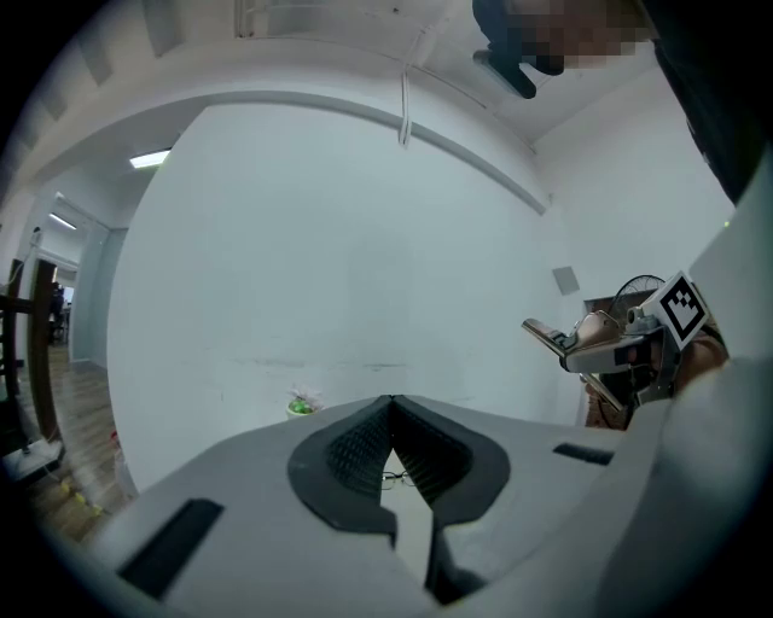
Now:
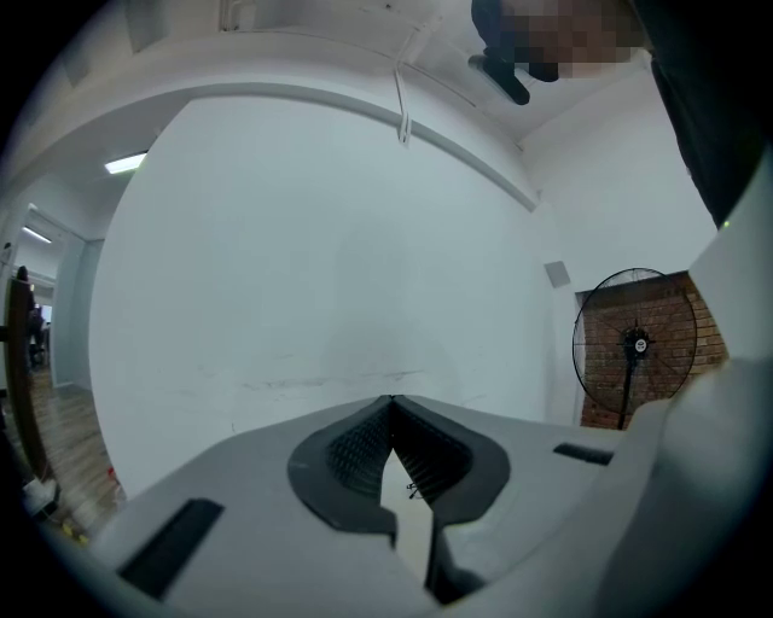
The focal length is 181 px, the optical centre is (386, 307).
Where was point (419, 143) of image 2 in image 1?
[421, 144]
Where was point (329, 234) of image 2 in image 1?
[323, 232]
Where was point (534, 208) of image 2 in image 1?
[544, 211]
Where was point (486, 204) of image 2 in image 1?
[489, 206]
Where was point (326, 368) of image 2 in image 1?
[310, 352]
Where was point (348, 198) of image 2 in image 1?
[344, 199]
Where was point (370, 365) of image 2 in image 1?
[351, 353]
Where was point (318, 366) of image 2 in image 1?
[302, 349]
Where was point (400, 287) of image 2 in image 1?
[387, 283]
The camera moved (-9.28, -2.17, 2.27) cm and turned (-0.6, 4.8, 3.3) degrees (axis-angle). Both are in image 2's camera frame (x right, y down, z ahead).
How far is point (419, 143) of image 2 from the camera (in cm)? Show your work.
Same point in image 1: (421, 144)
Lens distortion: too large to triangulate
Estimated depth ≈ 70.8 cm
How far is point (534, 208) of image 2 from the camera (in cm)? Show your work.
Same point in image 1: (544, 211)
Lens distortion: too large to triangulate
Estimated depth ≈ 113.8 cm
